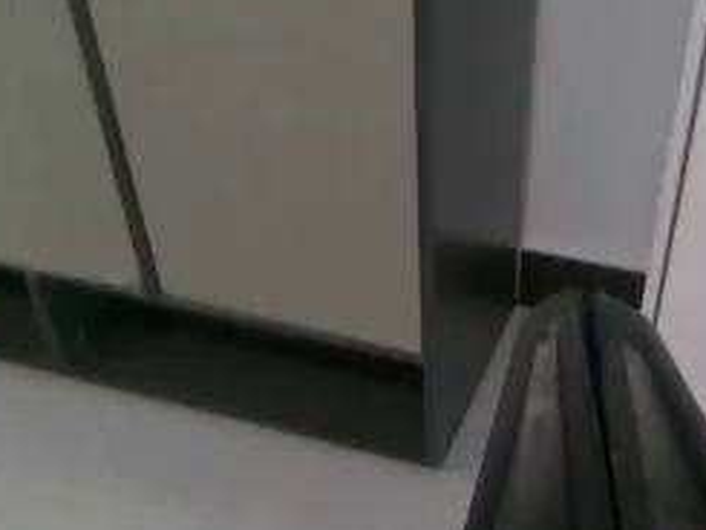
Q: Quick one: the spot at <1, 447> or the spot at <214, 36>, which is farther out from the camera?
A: the spot at <1, 447>
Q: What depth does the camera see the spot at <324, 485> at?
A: about 86.6 centimeters
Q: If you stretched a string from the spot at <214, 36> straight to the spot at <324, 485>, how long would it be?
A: about 40.6 centimeters
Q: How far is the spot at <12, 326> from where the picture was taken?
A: about 103.3 centimeters
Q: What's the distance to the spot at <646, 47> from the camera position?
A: about 83.9 centimeters
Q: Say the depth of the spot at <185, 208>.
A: about 78.7 centimeters
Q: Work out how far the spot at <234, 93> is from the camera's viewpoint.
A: about 70.2 centimeters
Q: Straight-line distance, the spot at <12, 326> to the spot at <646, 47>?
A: about 69.0 centimeters
